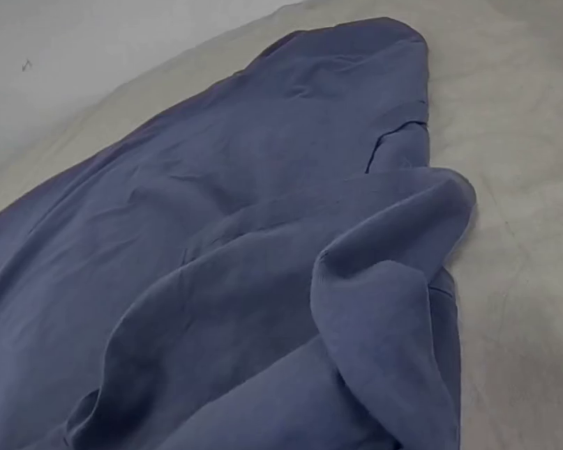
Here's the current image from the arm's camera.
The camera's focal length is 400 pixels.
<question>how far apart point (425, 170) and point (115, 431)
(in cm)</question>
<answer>22.1</answer>
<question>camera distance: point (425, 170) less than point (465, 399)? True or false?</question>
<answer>false</answer>
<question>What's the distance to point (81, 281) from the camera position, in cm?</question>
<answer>31.5</answer>
